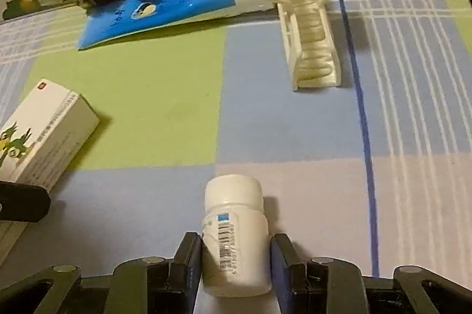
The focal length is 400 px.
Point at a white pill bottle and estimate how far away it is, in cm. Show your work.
Pixel: (236, 240)
Opposite edges: (201, 237), (269, 234)
Apparent size = √((269 - 201)² + (237 - 234)²) = 68 px
Physical size ≈ 2.3 cm
Distance = focal length × physical size / apparent size = 400 × 2.3 / 68 = 13.5 cm
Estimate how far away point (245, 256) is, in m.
0.128
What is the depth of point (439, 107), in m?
0.189
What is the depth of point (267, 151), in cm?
19.5
